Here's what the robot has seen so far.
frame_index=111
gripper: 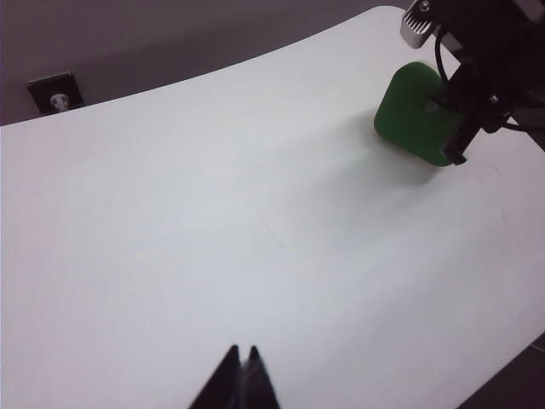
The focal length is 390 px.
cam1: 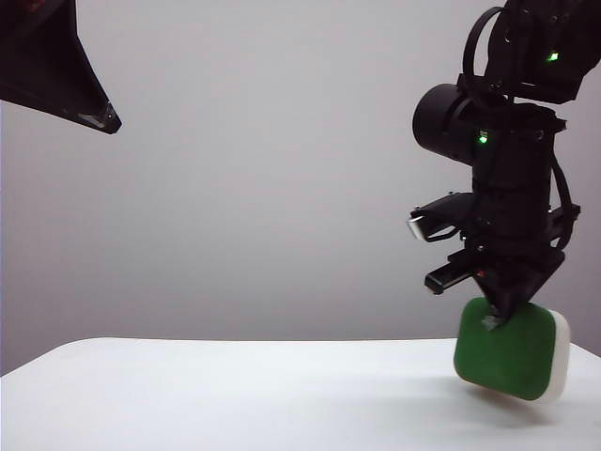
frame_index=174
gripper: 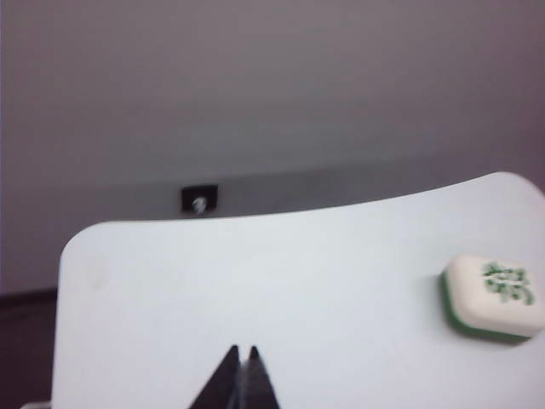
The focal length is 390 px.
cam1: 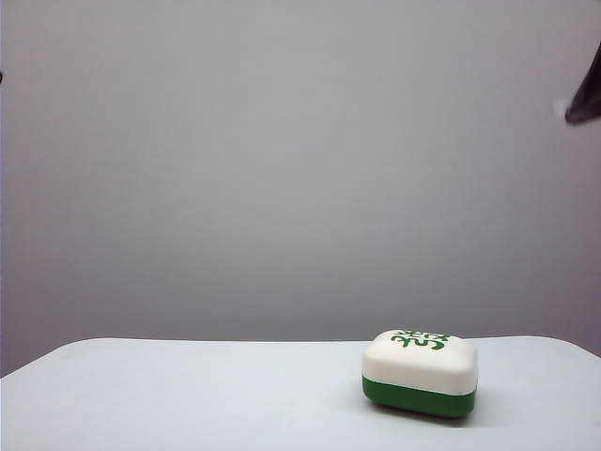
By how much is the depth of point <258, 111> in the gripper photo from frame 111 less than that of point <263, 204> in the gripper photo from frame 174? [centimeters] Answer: 58.0cm.
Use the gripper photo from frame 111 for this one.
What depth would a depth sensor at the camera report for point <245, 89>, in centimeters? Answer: Approximately 47.7cm.
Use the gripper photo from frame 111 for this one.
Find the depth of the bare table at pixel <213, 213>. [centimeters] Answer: Approximately 39.3cm.
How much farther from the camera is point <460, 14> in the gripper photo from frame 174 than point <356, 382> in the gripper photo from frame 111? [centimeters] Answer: 42.6cm.
